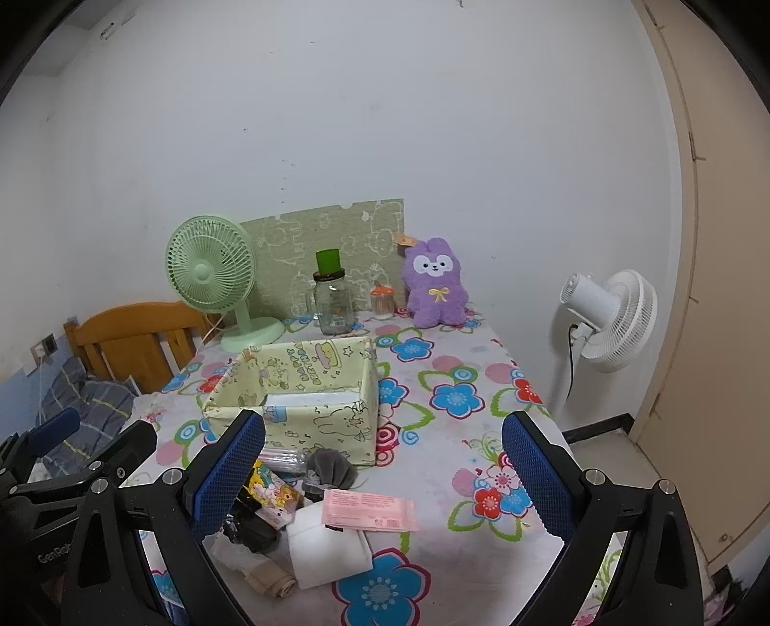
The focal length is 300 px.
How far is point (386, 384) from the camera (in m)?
0.47
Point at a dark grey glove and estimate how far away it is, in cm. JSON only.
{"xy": [330, 467], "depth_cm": 27.6}
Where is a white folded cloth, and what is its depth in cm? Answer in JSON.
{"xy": [327, 549], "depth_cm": 20.7}
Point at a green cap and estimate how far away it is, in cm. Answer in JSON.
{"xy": [328, 261], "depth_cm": 61.1}
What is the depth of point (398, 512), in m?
0.25
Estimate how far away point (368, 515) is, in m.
0.24
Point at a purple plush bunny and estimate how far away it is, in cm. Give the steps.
Location: (436, 284)
Edge pixels: (407, 288), (461, 279)
Apparent size = √((461 − 407)² + (288 − 279)²) = 55 px
True size ≈ 12.8 cm
Distance from the camera = focal length × true size ÷ apparent size = 300 × 12.8 ÷ 55 = 69.8 cm
